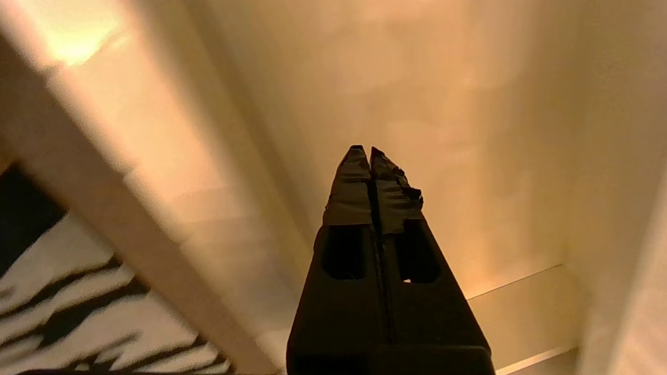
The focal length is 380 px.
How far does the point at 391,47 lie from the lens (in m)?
0.210

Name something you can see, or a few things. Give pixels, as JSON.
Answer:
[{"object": "drawer floor", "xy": [393, 81]}]

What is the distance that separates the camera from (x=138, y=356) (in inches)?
26.43

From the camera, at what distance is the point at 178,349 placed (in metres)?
0.709

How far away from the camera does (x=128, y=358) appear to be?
0.662 m

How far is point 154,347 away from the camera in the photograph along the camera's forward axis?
26.74 inches

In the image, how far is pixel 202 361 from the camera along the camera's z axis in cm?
74.4

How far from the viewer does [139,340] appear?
0.659 meters

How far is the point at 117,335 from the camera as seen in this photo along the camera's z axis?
0.633 m
